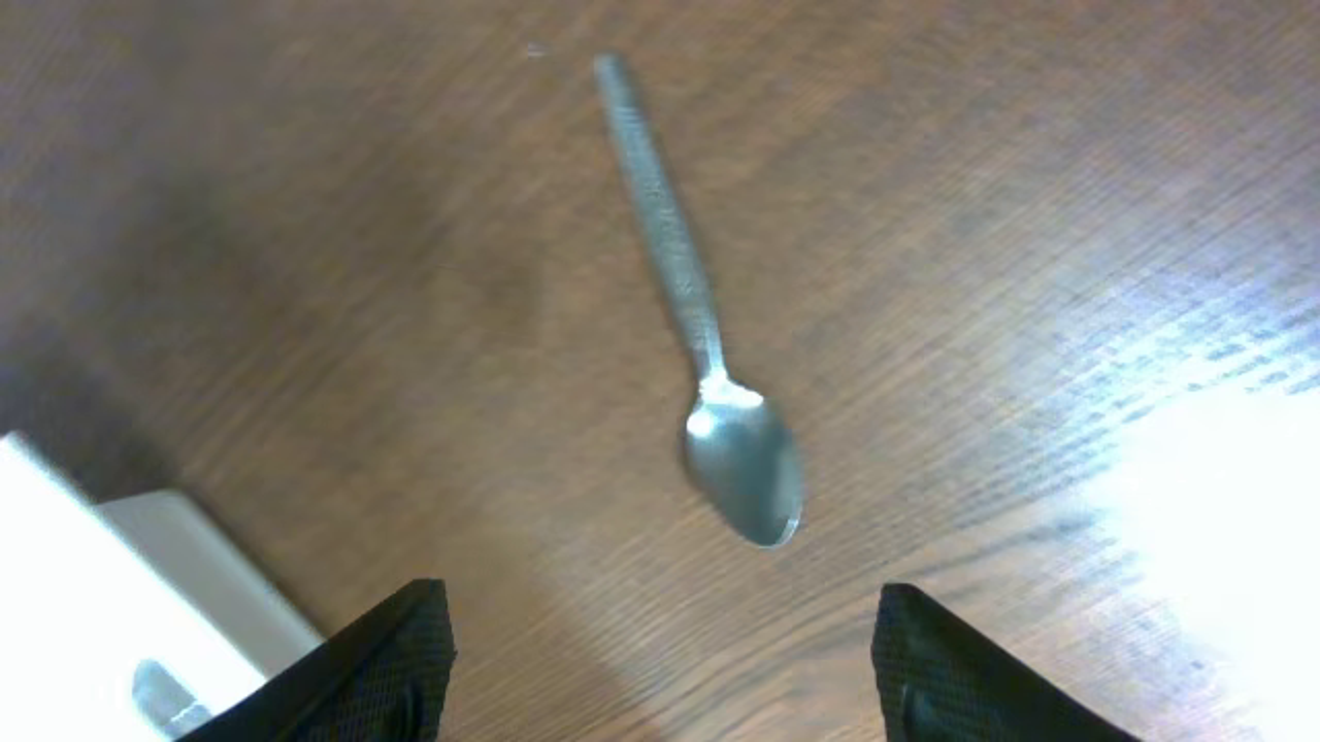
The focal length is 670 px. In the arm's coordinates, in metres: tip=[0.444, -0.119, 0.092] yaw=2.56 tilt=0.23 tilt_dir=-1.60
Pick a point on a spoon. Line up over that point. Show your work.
Spoon: at (745, 466)
Spot straight below the gripper: (698, 412)
Offset right in the image ≈ 0.014 m
Offset up in the image ≈ -0.016 m
Image right, in the arm's axes = (cos(yaw), sin(yaw)) = (cos(2.56), sin(2.56)) = (-0.836, 0.549)
Image up, in the arm's axes = (-sin(yaw), cos(yaw)) = (-0.549, -0.836)
Move = offset right × image right + offset up × image up = 0.014 × (-0.836, 0.549) + (-0.016) × (-0.549, -0.836) = (-0.003, 0.021) m
Target = tip + move = (0.444, -0.119) + (-0.003, 0.021) = (0.441, -0.098) m
Distance to move = √((-0.003)² + 0.021²) = 0.021 m
Lined up before moving (within 0.02 m)? 0.021 ≥ 0.02, so no
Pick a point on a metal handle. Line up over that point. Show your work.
Metal handle: at (671, 248)
Spot straight below the gripper: (698, 412)
Offset right in the image ≈ -0.008 m
Offset up in the image ≈ 0.046 m
Image right, in the arm's axes = (cos(yaw), sin(yaw)) = (cos(2.56), sin(2.56)) = (-0.836, 0.549)
Image up, in the arm's axes = (-sin(yaw), cos(yaw)) = (-0.549, -0.836)
Move = offset right × image right + offset up × image up = -0.008 × (-0.836, 0.549) + 0.046 × (-0.549, -0.836) = (-0.019, -0.043) m
Target = tip + move = (0.444, -0.119) + (-0.019, -0.043) = (0.425, -0.162) m
Distance to move = √((-0.019)² + (-0.043)²) = 0.047 m
Lined up before moving (within 0.02 m)? 0.047 ≥ 0.02, so no
